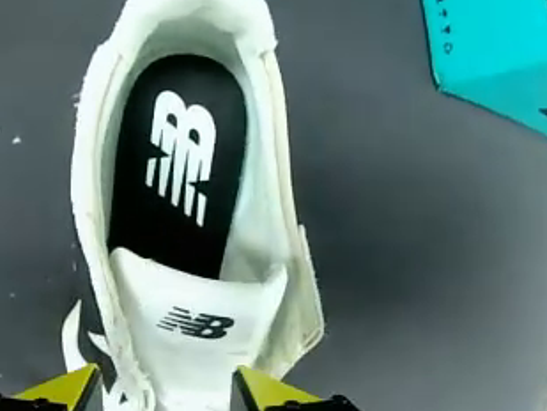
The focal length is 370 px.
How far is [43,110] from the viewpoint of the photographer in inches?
7.00

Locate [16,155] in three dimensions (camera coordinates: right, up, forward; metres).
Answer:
(-0.141, 0.032, 0.174)

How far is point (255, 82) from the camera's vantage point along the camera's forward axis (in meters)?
0.137

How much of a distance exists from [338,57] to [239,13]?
0.148 meters

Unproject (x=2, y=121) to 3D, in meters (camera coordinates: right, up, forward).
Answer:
(-0.149, 0.052, 0.169)

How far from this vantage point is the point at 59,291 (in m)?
0.186

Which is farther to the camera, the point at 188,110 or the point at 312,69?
the point at 312,69

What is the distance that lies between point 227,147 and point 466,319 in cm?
28.0

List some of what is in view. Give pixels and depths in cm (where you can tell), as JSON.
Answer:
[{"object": "black insole", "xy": [184, 155], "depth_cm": 16.5}, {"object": "tongue", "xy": [170, 349]}]

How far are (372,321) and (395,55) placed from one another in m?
0.195

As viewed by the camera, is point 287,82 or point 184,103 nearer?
point 184,103

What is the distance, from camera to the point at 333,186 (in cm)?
24.4

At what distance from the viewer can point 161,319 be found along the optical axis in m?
0.125

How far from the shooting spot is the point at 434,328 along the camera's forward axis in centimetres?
29.3

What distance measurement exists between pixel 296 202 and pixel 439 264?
0.470ft

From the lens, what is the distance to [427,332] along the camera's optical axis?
28.9cm

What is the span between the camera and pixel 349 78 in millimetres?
245

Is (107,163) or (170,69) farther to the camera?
(170,69)
